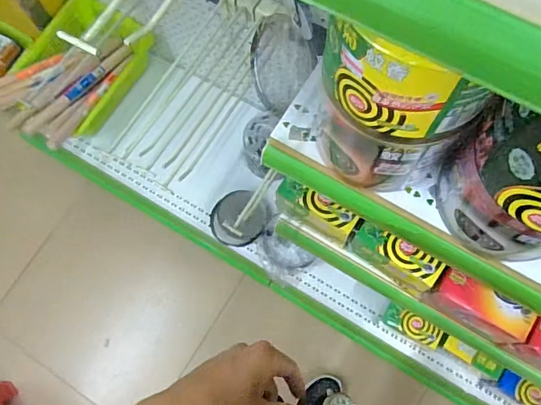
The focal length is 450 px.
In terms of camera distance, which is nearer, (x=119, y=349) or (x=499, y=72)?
(x=499, y=72)

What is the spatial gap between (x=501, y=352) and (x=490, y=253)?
372mm

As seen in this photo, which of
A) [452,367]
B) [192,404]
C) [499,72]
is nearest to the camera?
[499,72]

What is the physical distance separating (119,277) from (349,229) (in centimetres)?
91.4

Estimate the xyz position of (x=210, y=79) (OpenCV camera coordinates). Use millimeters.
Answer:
(-173, -349, 1326)

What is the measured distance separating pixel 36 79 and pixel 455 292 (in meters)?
1.181

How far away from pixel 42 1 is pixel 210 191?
73.2cm

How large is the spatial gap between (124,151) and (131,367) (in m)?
0.657

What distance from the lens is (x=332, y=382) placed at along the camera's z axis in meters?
1.185

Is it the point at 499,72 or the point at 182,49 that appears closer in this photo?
the point at 499,72

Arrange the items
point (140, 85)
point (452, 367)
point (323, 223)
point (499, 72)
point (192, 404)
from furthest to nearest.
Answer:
point (140, 85), point (452, 367), point (323, 223), point (192, 404), point (499, 72)

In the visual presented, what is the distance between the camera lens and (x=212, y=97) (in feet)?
4.347

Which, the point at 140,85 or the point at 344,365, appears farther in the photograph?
the point at 140,85

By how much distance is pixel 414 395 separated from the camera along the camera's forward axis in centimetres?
122.1

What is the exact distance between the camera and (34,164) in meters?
1.450

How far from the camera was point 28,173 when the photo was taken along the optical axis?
1.445 metres

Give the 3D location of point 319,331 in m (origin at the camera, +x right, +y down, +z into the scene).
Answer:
(0.142, 0.377, 1.282)

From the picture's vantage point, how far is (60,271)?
54.45 inches

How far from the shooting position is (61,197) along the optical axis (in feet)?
4.641

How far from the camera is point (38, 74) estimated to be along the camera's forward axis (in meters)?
1.254

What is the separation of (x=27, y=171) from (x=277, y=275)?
90.9cm

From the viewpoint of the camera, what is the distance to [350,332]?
1210mm

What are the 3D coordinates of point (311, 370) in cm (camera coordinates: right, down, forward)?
(11.9, 49.2, 127.5)
